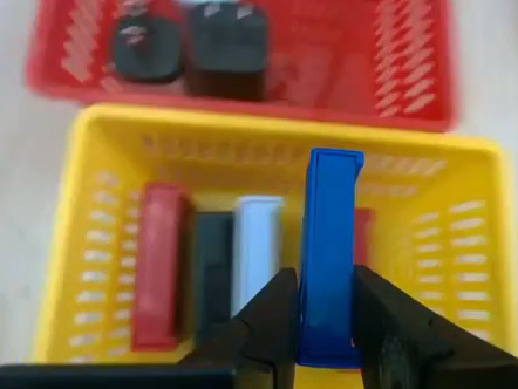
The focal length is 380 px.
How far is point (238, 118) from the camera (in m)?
0.129
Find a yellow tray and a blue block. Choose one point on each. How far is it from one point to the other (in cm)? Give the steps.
Yellow tray: at (433, 186), depth ≈ 16.3 cm
Blue block: at (326, 349), depth ≈ 9.3 cm
Gap across the image ≈ 6.9 cm
Depth gap = 16.3 - 9.3 = 7.0 cm
Total distance = sqrt(gap across the image^2 + depth gap^2) = sqrt(6.9^2 + 7.0^2) = 9.8 cm
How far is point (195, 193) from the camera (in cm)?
17.5
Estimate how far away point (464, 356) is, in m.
0.059
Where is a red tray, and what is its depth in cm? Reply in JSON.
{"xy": [360, 70], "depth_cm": 20.2}
